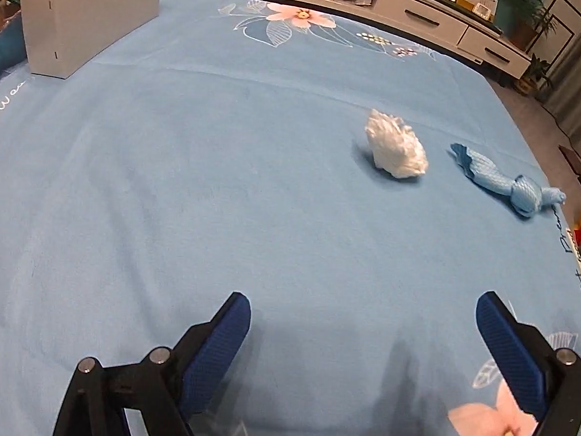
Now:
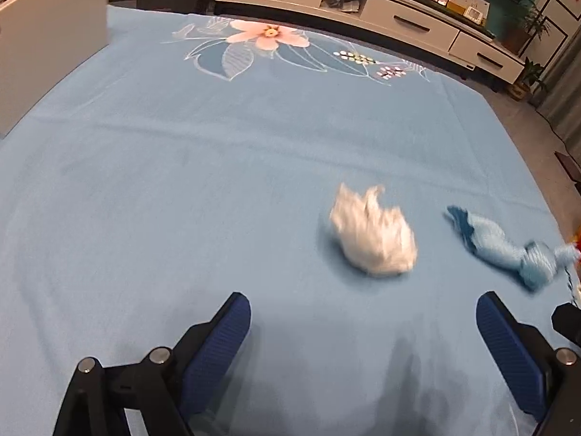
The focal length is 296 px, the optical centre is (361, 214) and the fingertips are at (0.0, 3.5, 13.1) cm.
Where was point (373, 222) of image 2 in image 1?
[397, 129]
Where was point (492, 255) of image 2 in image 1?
[487, 182]
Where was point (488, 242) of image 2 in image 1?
[483, 171]
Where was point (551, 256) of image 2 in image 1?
[538, 189]
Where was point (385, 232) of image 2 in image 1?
[405, 136]
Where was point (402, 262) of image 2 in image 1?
[416, 168]
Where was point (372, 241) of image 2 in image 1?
[397, 140]
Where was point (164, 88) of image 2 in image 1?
[220, 48]
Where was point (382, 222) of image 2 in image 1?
[403, 131]
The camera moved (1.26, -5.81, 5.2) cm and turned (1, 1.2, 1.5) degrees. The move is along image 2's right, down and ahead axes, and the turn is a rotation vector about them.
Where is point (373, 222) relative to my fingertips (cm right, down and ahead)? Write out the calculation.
In image 1: (397, 129)
Lens distortion: small
Without the rotation = (397, 129) rotated by (-1, -1.2, -1.5) degrees = (388, 134)
Disparity in y = 134 − 222 = -88 px
Pixels from centre = 134 − 214 = -80 px
Depth = (focal length × move down − pixels from centre × move ahead) ÷ disparity = (296 × (-5.81) − (-80) × 5.2) ÷ (-88) = (-1719.76 − (-416)) ÷ (-88) = -1303.76 ÷ (-88) = 14.8 cm
Right of the camera = (x − centre x) × depth ÷ focal length = (373 − 361) × 14.8 ÷ 296 = 0.6 cm
Down from the camera = (y − centre y) × depth ÷ focal length = (222 − 214) × 14.8 ÷ 296 = 0.4 cm
From the fingertips = (right, down, depth) − fingertips = (0.6, 0.4, 14.8) − (0.0, 3.5, 13.1) = (0.6, -3.1, 1.7) cm
Between the fingers? no
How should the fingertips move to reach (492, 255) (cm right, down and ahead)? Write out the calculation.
In image 1: (487, 182)
Lens distortion: too large to triangulate
Estimated depth ≈ 20.0 cm
Right of the camera ≈ 9.5 cm
Down from the camera ≈ 3.0 cm
From the fingertips = (right, down, depth) − fingertips = (9.5, 3.0, 20.0) − (0.0, 3.5, 13.1) = (9.5, -0.5, 6.9) cm
Between the fingers? no
